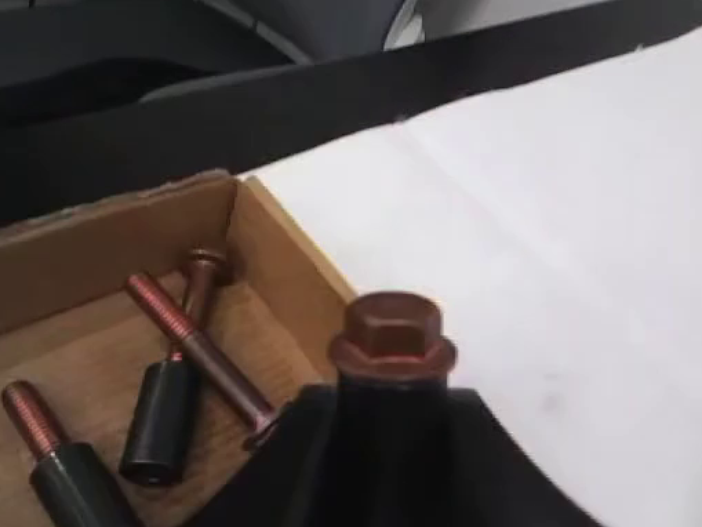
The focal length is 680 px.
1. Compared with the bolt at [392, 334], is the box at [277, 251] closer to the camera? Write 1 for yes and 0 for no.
0
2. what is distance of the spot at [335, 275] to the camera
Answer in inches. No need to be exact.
about 9 in
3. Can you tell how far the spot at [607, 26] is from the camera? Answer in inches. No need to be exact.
about 20 in
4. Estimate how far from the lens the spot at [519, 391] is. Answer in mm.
about 267 mm
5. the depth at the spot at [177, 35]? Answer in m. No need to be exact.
about 0.91 m
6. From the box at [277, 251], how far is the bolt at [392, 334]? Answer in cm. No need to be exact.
about 15 cm
